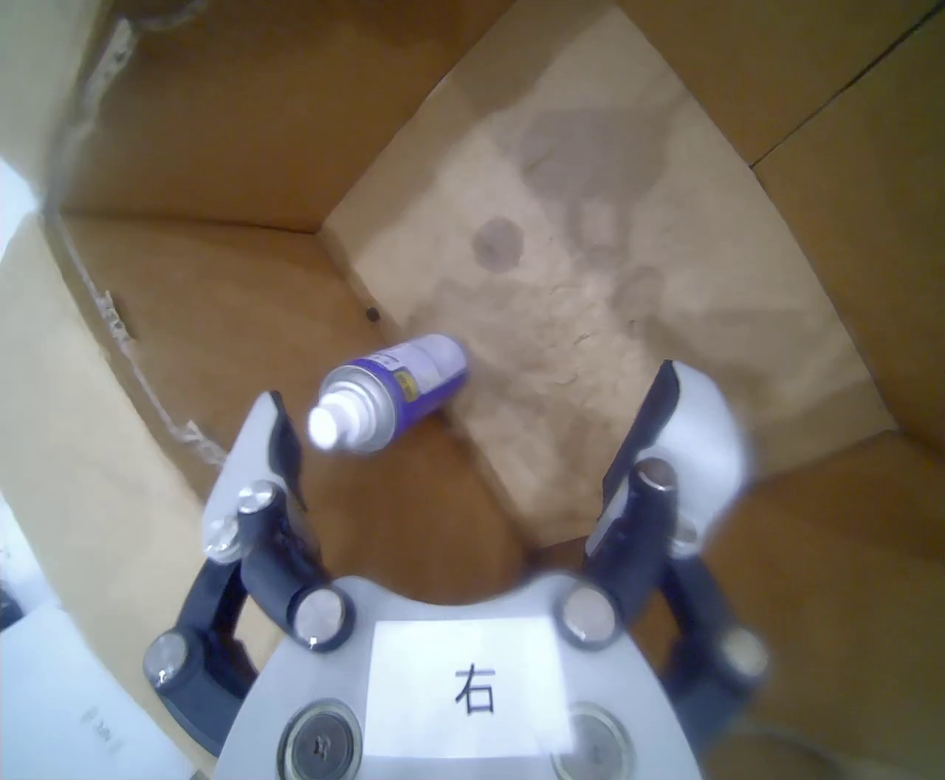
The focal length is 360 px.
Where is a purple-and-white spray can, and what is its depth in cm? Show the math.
Position in the image: (399, 395)
Edge pixels: (372, 353), (401, 435)
Apparent size = sqrt((401 - 372)^2 + (435 - 353)^2) = 87 px
True size ≈ 4.3 cm
Depth = focal length * true size / apparent size = 360 * 4.3 / 87 = 17.8 cm
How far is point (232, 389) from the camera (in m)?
0.158
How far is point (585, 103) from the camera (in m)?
0.174
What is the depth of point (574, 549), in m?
0.238
